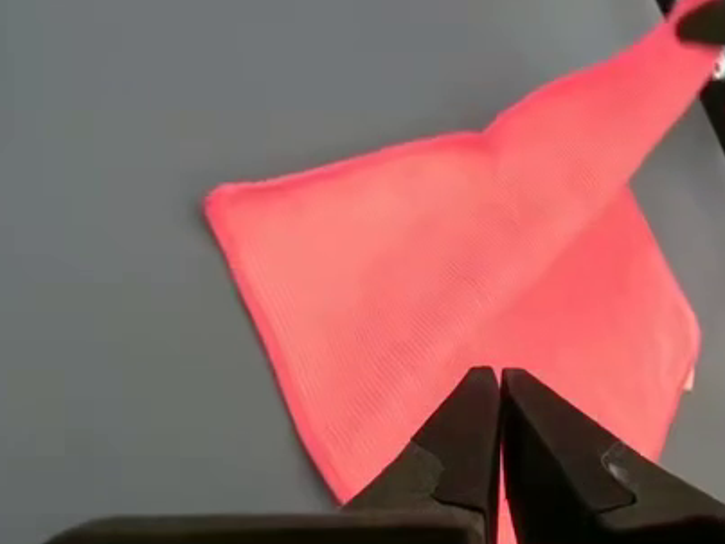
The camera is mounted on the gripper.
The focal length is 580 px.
camera-to-spot at pixel (56, 20) distance: 0.207 m
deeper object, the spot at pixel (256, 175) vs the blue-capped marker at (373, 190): no blue-capped marker in this image
